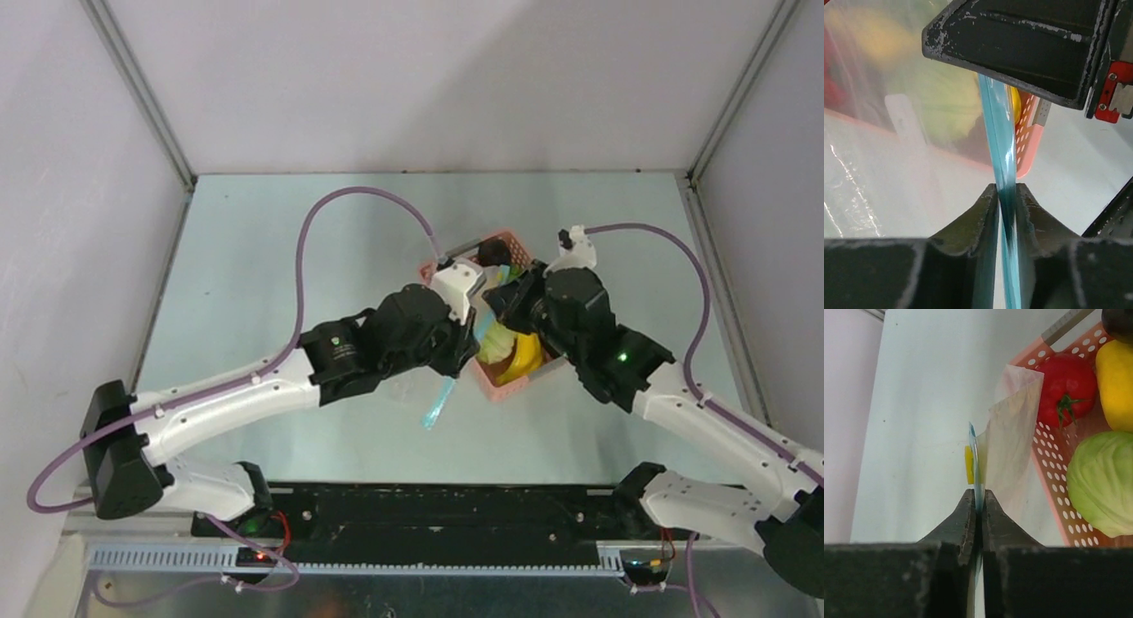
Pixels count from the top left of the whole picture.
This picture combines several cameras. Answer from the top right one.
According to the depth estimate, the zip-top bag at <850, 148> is 32.5cm from the camera.
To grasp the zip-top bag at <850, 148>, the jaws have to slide left.
